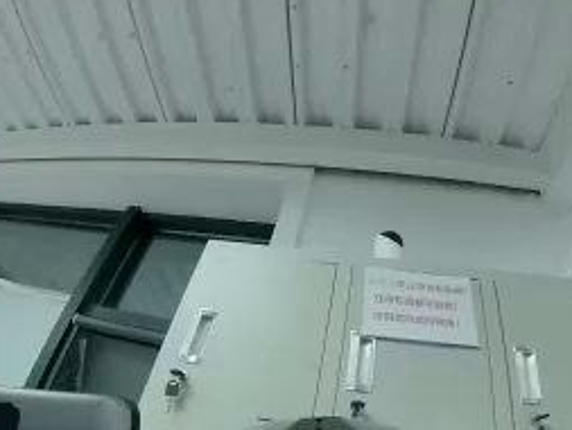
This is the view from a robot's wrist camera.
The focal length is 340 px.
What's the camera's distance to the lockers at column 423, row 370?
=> Close to 54.6 centimetres.
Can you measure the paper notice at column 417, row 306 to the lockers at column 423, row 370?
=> 12.3 centimetres
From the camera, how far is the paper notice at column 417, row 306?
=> That's 62.1 centimetres.
